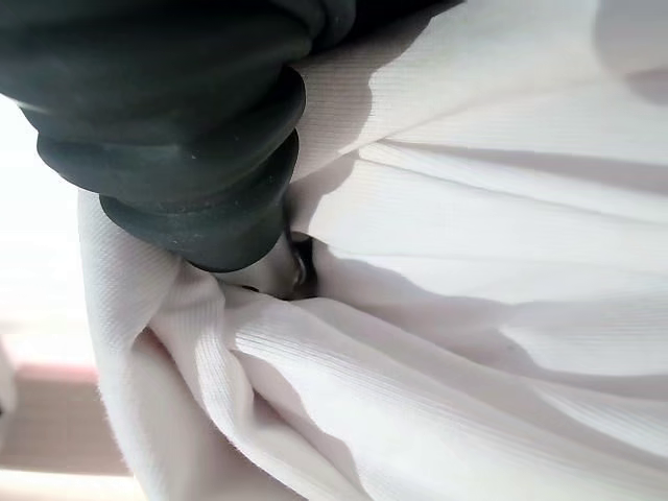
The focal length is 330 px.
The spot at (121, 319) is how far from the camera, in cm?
6.3 cm
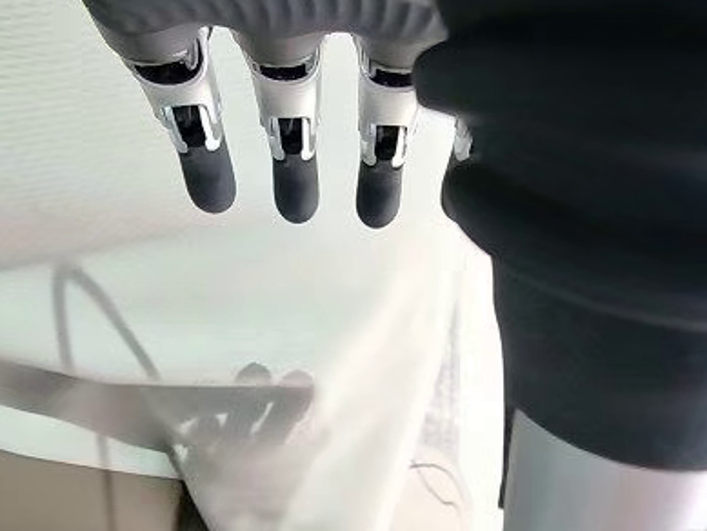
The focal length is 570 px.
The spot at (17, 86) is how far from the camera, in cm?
16.5 cm
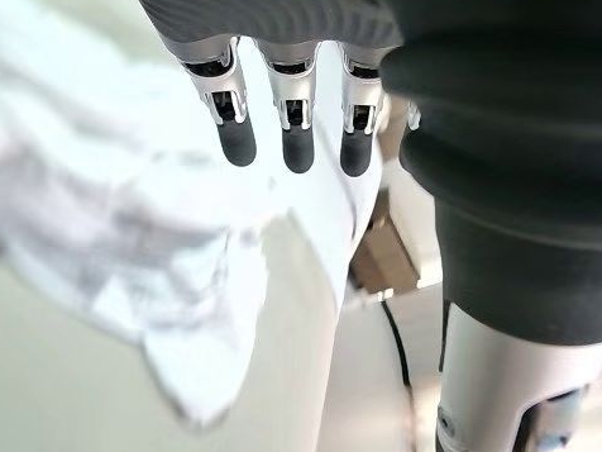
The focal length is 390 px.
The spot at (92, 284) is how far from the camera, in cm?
23.0 cm
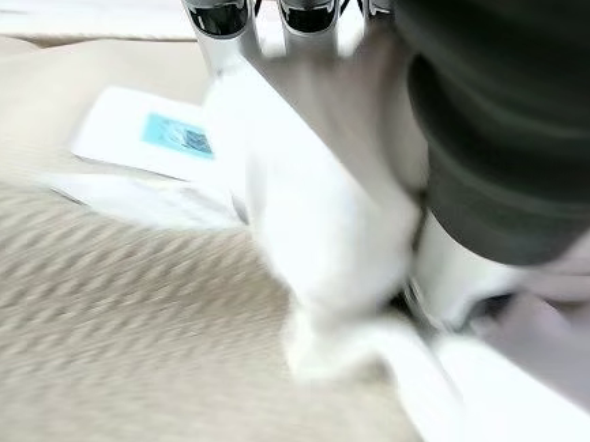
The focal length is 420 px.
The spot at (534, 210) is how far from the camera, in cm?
5.8 cm
